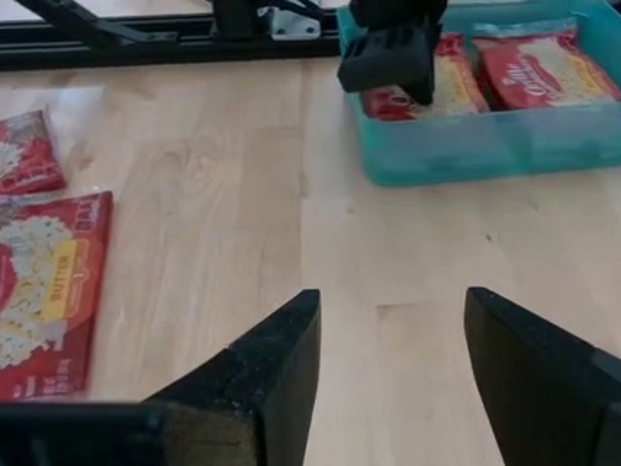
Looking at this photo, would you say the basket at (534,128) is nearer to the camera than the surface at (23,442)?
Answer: No.
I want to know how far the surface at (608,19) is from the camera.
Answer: Around 0.403m.
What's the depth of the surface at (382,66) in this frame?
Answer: Around 0.283m.
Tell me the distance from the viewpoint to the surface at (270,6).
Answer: Around 0.494m.
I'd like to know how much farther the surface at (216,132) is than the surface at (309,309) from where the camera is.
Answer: Around 0.328m.
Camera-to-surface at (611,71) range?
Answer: Around 0.395m.
